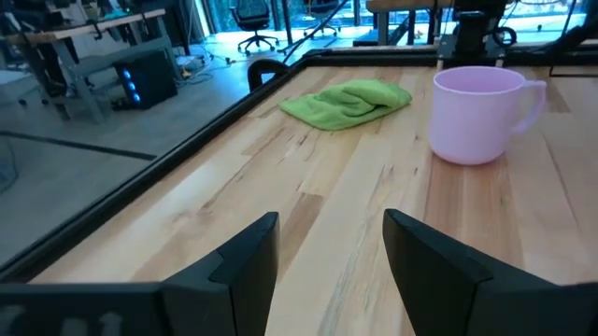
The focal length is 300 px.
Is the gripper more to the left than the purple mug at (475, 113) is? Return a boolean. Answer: true
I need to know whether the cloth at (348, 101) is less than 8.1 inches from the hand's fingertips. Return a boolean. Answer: false
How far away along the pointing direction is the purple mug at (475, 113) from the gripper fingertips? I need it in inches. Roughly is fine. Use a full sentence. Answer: The gripper's remaining advance to be level with the purple mug at (475, 113) is 8 inches.
